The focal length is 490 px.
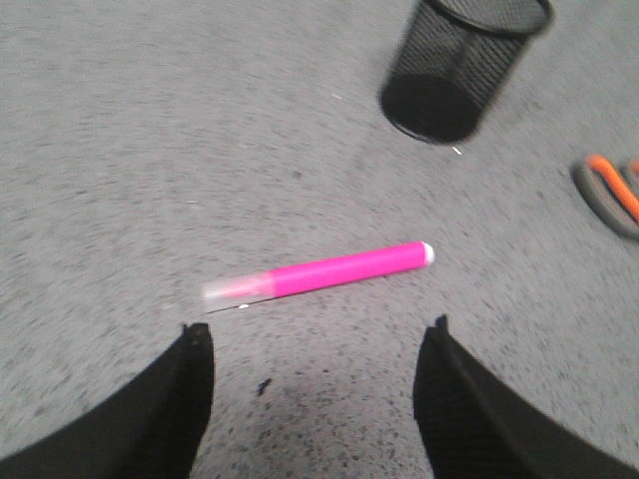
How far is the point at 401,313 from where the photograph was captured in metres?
0.271

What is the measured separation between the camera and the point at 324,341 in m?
0.253

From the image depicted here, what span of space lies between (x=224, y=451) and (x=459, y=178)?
0.747 feet

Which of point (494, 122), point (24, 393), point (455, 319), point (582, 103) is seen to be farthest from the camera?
point (582, 103)

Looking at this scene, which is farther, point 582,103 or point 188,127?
point 582,103

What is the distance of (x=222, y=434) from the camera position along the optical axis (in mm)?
220

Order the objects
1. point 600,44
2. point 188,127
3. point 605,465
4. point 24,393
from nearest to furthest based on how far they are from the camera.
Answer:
point 605,465
point 24,393
point 188,127
point 600,44

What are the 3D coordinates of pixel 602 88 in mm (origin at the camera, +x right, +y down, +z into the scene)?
(251, -117, 442)

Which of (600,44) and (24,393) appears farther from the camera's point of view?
(600,44)

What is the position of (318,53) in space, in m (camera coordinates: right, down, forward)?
(-0.002, -0.134, 0.399)

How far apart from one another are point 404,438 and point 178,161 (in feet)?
0.664

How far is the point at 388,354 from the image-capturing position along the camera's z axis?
0.255 metres

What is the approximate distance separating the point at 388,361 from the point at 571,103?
29.8 cm

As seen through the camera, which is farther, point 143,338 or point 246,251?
point 246,251

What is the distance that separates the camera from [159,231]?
0.900 feet

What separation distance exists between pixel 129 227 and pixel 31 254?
0.158 ft

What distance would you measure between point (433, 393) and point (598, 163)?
321 mm

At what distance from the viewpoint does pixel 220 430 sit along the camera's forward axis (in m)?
0.221

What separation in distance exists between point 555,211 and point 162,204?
257mm

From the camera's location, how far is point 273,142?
1.084ft

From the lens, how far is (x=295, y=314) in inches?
10.22

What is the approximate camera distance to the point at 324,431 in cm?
22.8

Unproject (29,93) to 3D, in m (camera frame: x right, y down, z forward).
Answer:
(-0.185, -0.080, 0.316)
